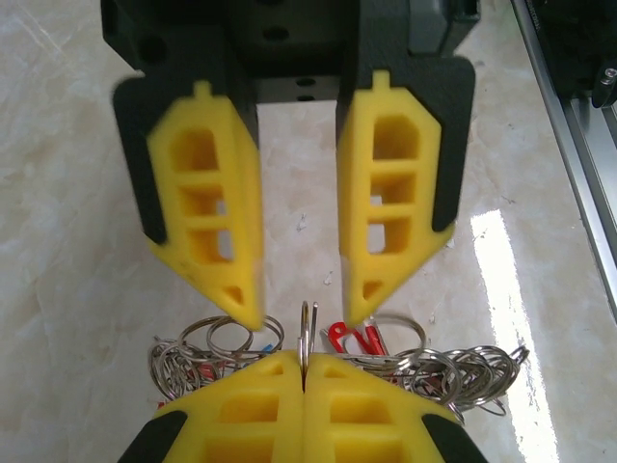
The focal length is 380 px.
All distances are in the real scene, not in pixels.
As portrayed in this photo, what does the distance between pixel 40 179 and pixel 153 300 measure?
0.604ft

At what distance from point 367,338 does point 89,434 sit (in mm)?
216

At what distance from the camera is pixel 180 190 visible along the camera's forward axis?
0.09 m

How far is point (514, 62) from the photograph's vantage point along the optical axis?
34.4 cm

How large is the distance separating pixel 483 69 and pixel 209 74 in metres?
0.34

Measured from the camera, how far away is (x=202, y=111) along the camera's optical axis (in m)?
0.08

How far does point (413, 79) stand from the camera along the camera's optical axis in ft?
0.27

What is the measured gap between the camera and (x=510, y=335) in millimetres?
261

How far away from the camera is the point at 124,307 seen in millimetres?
307

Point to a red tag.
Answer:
[336, 339]

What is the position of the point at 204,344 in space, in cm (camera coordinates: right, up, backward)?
(-7.4, -8.4, -28.9)

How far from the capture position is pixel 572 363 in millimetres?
250

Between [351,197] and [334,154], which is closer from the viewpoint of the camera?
[351,197]

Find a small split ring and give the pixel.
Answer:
[308, 329]

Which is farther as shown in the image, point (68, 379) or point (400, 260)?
point (68, 379)

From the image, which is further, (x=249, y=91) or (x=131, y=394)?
(x=131, y=394)

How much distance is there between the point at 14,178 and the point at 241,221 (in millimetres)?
394

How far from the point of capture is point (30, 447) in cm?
27.7

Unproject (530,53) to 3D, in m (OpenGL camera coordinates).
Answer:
(0.212, 0.168, -0.348)
